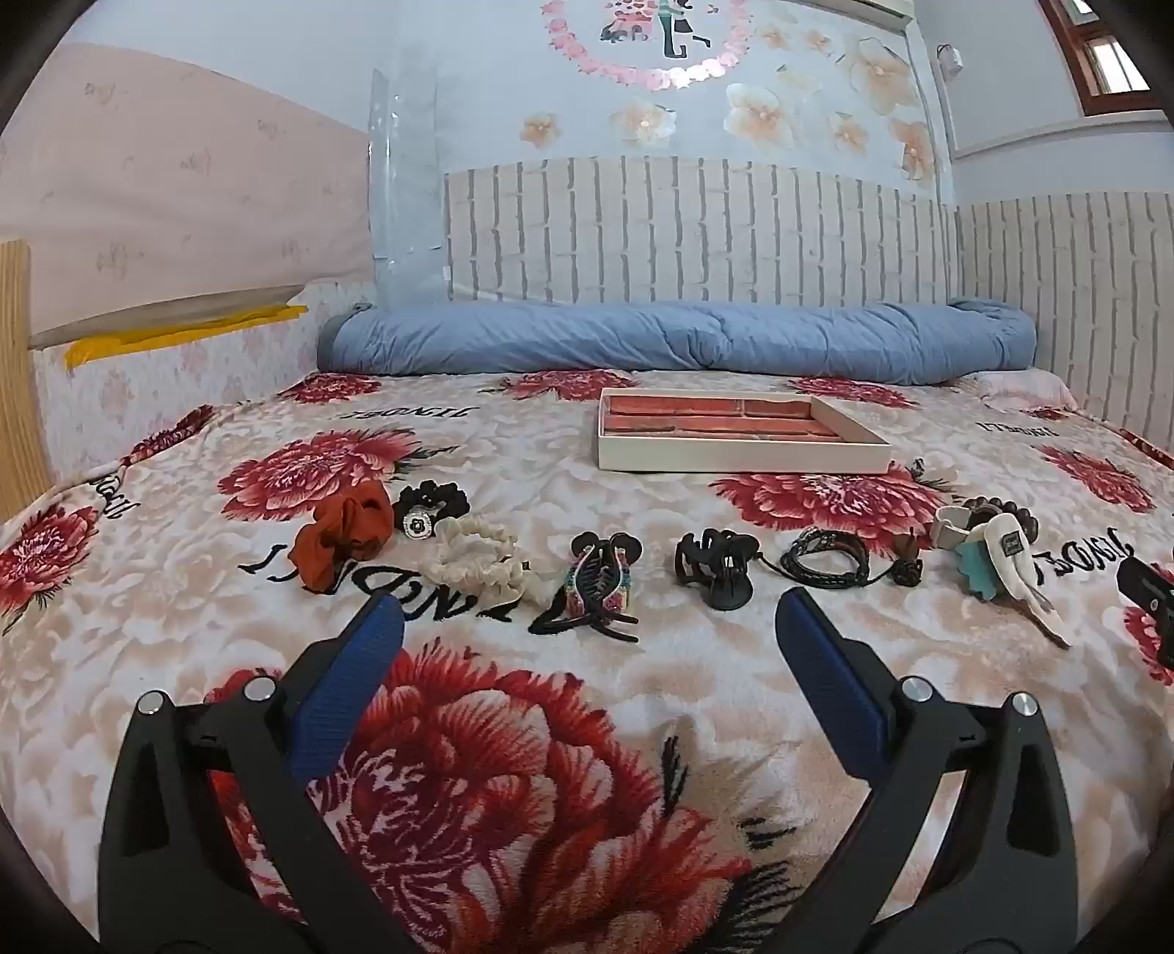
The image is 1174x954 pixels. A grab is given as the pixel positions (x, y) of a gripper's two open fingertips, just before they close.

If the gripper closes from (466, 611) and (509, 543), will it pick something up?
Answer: Yes

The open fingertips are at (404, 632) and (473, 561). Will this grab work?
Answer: No

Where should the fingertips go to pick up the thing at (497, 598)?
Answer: [[406, 589], [531, 550]]

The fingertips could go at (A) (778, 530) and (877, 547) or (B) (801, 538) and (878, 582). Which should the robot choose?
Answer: B

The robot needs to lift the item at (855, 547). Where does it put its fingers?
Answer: [[776, 546], [881, 563]]

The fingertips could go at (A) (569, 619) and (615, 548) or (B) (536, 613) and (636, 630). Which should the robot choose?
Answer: A

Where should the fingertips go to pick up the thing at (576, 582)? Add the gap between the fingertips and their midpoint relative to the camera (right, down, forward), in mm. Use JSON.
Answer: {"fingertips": [[558, 570], [648, 582]], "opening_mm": 58, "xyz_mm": [10, 69, 281]}

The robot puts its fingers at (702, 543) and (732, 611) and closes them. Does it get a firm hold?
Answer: Yes

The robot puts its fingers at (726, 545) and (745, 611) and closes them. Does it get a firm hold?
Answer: Yes

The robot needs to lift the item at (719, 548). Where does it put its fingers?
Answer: [[656, 567], [768, 581]]

